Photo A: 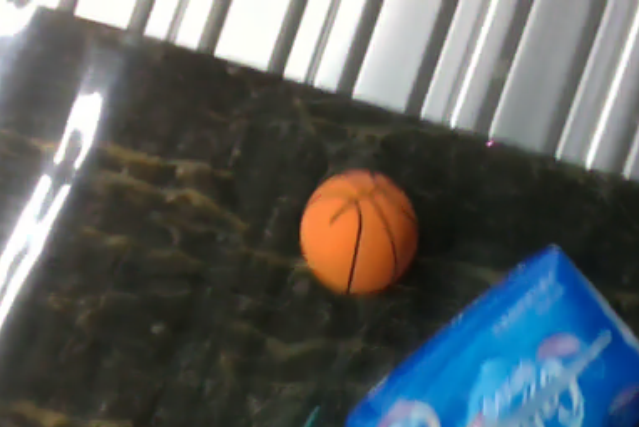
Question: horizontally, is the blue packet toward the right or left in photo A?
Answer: right

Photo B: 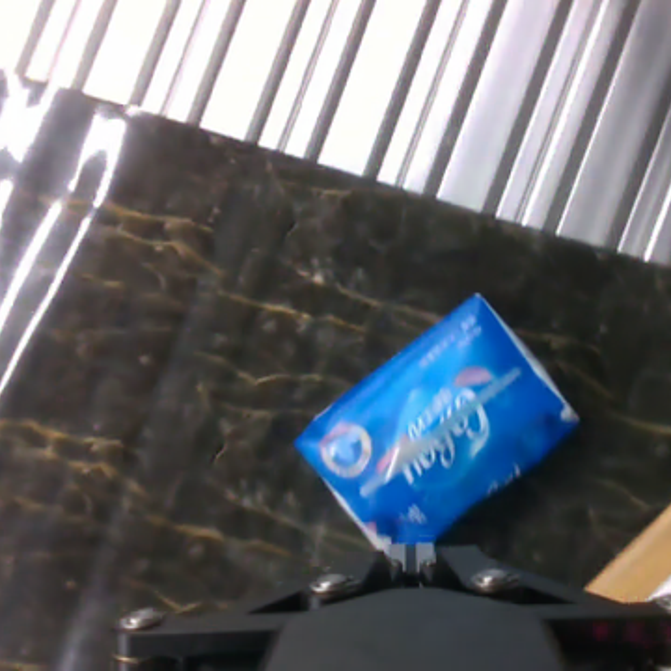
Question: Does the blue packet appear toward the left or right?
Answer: right

